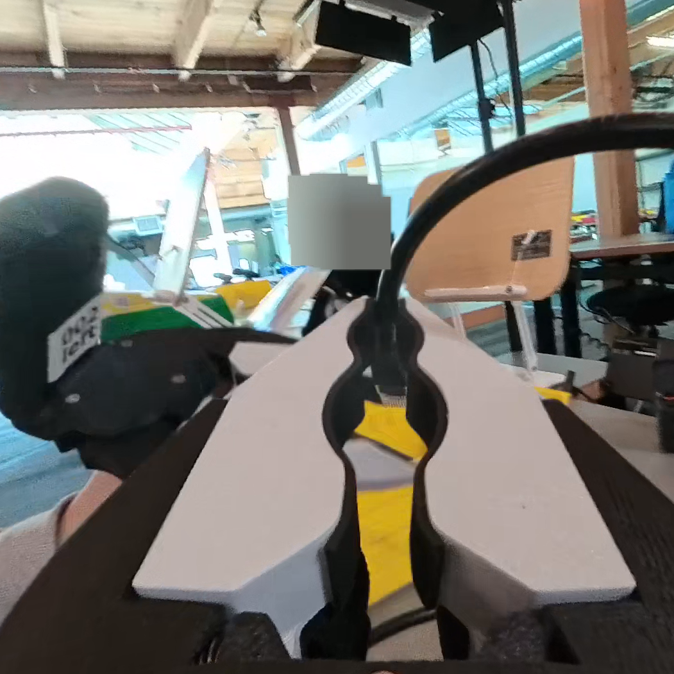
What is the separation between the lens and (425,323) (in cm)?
11.8

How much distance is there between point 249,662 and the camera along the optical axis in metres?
0.055

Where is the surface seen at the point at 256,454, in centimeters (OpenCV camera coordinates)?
(-1.2, 1.9, 8.5)

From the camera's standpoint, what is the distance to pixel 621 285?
280.7 centimetres

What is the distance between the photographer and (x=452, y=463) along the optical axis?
0.264 ft

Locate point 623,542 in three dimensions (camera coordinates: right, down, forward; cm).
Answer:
(3.9, 2.8, 6.5)

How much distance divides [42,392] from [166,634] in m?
0.197

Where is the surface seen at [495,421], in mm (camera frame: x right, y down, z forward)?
(29, 15, 88)

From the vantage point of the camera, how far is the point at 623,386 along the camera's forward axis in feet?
2.464

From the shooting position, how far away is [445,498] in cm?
7.5

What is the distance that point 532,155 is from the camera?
92 millimetres

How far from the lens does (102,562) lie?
71 mm

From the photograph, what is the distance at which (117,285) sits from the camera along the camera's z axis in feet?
4.392
